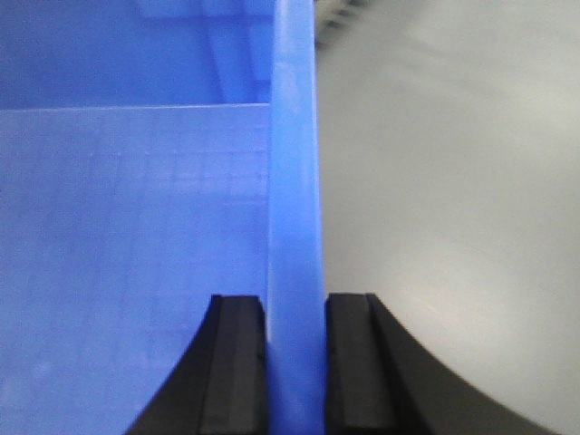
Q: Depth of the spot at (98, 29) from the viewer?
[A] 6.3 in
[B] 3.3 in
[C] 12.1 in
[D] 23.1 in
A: C
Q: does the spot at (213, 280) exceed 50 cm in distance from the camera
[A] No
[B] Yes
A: A
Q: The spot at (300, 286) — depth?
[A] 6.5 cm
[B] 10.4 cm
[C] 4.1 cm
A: B
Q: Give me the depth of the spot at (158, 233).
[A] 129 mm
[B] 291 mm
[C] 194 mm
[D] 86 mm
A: B
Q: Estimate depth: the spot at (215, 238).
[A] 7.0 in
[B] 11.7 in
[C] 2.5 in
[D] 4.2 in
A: B
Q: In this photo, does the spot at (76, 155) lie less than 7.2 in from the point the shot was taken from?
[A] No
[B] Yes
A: A
